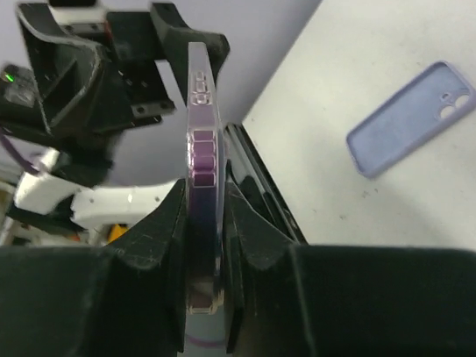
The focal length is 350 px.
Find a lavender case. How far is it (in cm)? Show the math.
Position in the image: (439, 97)
Edge pixels: (353, 161), (464, 78)
Apparent size = sqrt((464 - 353)^2 + (161 - 78)^2) = 139 px
Actual size ≈ 15.2 cm
Depth = focal length * actual size / apparent size = 350 * 15.2 / 139 = 38.3 cm
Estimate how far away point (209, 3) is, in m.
0.67
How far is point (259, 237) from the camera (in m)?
0.09
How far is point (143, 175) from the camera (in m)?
0.86
